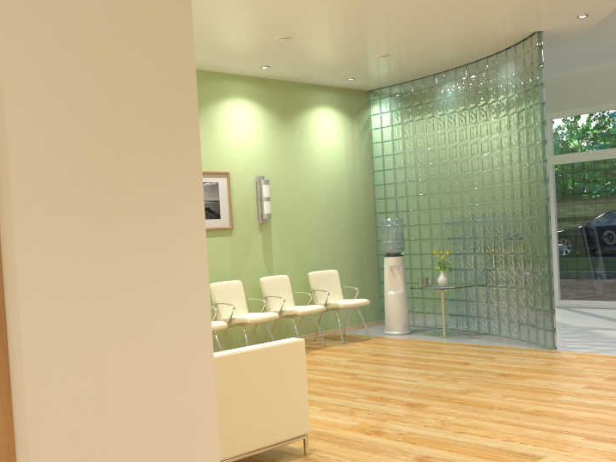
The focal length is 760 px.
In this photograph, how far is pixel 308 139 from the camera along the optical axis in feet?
33.1

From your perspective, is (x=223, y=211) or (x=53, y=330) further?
(x=223, y=211)

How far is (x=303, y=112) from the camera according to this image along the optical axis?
10.1 metres

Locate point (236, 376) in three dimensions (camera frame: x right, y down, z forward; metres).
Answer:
(-0.41, 0.84, 4.38)

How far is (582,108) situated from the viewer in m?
11.5

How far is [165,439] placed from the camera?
11.6 ft

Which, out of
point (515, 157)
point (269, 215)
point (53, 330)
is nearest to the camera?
point (53, 330)

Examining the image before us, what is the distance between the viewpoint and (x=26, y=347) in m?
3.07

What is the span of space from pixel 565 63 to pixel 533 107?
9.20 feet

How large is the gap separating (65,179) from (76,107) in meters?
0.32

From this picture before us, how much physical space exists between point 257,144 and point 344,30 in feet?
7.66

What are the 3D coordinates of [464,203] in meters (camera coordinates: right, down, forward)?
(1.98, -0.34, 9.73)

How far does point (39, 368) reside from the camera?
310cm

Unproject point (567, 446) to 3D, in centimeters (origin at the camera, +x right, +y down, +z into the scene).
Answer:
(159, 133, 468)

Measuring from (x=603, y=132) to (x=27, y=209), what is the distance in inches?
393

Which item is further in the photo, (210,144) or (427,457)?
(210,144)

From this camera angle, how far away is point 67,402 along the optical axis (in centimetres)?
318

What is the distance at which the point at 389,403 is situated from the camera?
6081 millimetres

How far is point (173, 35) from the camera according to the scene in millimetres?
3652

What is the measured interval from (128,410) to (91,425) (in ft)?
0.62

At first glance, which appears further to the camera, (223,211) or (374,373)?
(223,211)

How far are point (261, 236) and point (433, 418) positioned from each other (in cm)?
439

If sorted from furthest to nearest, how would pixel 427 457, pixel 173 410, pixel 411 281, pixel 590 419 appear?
pixel 411 281, pixel 590 419, pixel 427 457, pixel 173 410
